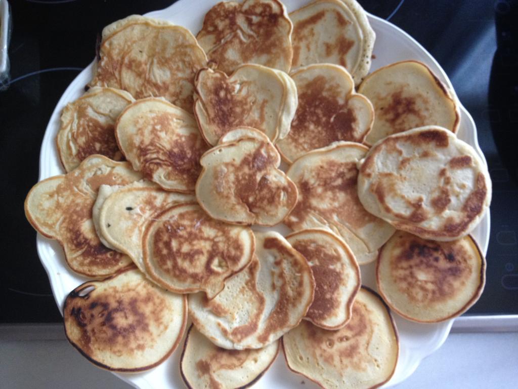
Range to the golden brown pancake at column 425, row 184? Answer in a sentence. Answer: Seen from the camera, the golden brown pancake at column 425, row 184 lies at a depth of 39.4 cm.
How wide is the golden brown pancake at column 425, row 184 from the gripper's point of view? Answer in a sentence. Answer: The golden brown pancake at column 425, row 184 is roughly 9.3 cm across.
